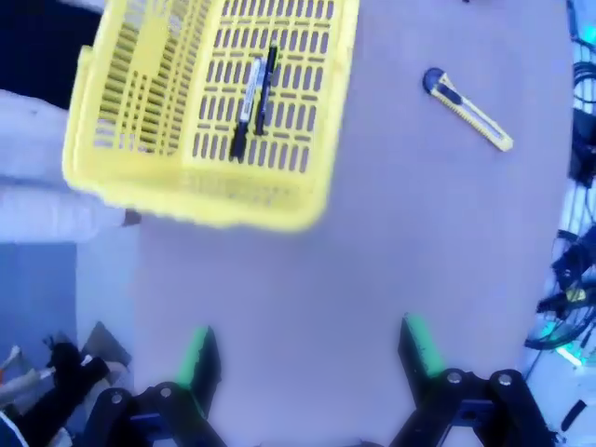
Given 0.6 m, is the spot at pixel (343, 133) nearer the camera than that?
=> yep
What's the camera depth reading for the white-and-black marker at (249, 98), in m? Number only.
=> 0.408
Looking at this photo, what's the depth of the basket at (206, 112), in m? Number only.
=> 0.432
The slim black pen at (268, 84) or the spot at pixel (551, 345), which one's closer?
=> slim black pen at (268, 84)
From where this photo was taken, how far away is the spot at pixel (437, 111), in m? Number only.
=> 0.385
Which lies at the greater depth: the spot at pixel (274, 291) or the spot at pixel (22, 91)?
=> spot at pixel (274, 291)
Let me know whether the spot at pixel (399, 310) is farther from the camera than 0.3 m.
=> yep
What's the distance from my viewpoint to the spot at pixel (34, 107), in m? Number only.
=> 0.300
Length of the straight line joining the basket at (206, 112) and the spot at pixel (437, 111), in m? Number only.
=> 0.306
